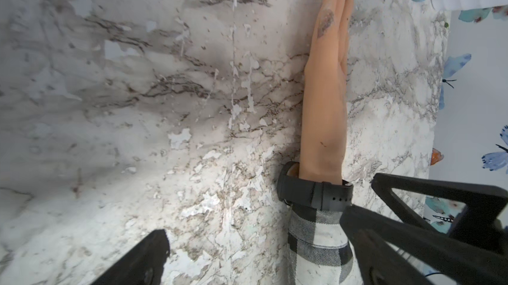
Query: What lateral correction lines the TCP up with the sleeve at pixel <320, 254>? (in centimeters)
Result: right by 5.0 cm
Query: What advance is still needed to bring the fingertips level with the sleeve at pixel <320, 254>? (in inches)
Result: about 1.6 in
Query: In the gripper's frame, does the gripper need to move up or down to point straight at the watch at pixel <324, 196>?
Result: down
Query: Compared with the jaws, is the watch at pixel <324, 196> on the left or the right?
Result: right
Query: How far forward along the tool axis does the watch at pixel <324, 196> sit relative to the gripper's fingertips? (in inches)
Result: about 2.3 in
